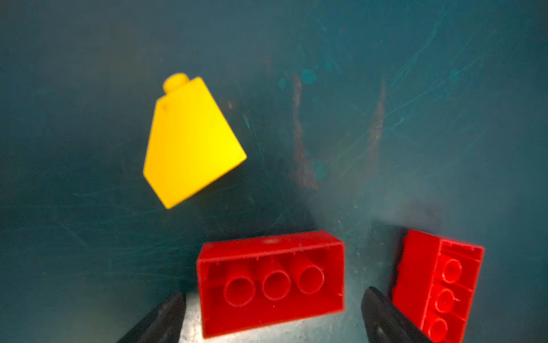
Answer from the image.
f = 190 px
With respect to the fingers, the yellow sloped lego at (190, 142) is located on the left.
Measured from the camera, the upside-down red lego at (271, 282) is 0.09 metres away.
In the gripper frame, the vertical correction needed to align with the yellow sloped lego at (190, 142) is 0.07 metres up.
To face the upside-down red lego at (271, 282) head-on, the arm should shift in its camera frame up.
